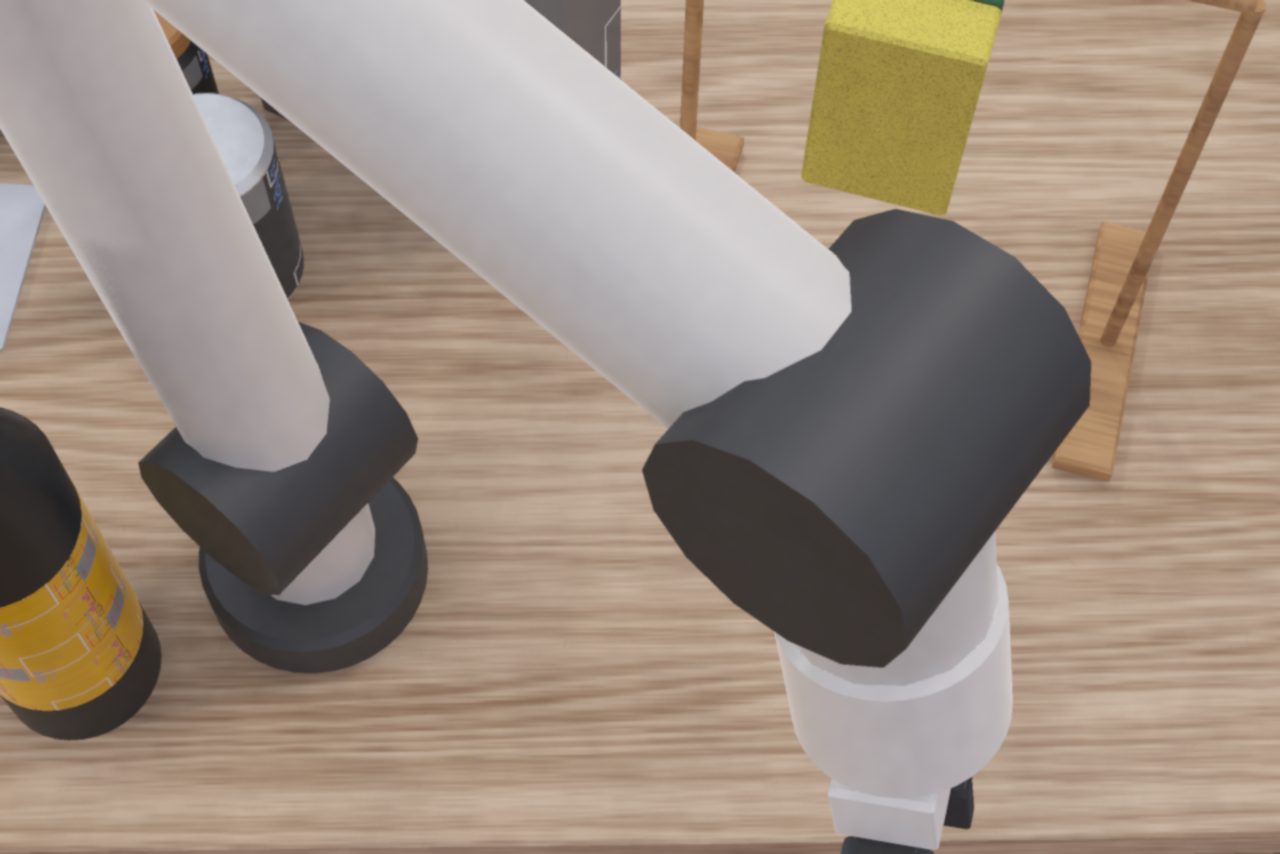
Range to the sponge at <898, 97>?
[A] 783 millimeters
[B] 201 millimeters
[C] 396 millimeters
[A]
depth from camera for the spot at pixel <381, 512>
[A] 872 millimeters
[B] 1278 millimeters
[A]
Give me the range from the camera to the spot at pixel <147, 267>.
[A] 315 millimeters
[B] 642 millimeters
[B]
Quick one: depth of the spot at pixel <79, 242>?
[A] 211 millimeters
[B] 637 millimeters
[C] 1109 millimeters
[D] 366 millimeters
[B]
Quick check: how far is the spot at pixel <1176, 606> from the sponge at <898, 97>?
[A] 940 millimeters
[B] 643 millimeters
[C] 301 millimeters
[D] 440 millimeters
[C]
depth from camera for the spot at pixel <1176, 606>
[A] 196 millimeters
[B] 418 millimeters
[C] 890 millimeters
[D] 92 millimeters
[C]
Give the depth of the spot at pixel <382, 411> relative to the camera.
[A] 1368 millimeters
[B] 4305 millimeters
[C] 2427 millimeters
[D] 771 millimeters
[D]
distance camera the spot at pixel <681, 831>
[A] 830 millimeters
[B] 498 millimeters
[A]
